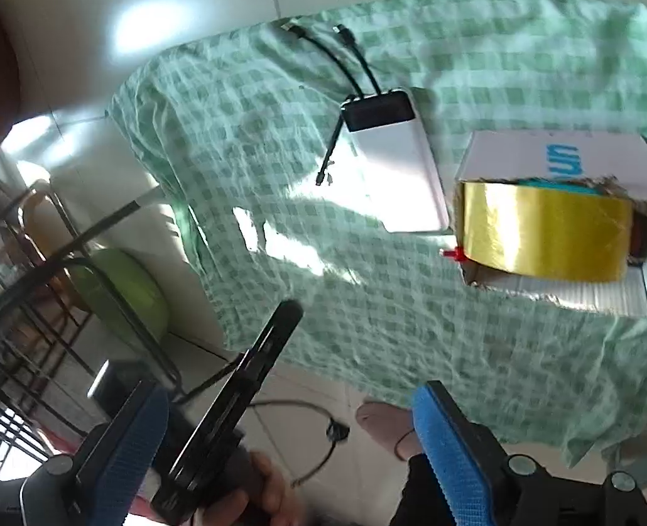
Q1. Tell me how far into the scene pixel 321,477 sits, measured from the camera.
A1. 1.248 metres

Q2. What depth does the camera see pixel 200,242 at?
A2. 0.572 metres

Q3. So how far away from us is pixel 151,320 in this picture?
A3. 0.798 metres

Q4. I'm trying to tell which is farther from the camera, pixel 340,295 or pixel 257,460.
A4. pixel 340,295

Q5. Please report the distance between the lens and pixel 230,284.
A5. 0.624 metres

Q6. Depth of pixel 536,141 from the viewer?
A6. 0.246 metres

Q7. Pixel 340,295 and pixel 257,460: distance?
A7. 0.293 metres

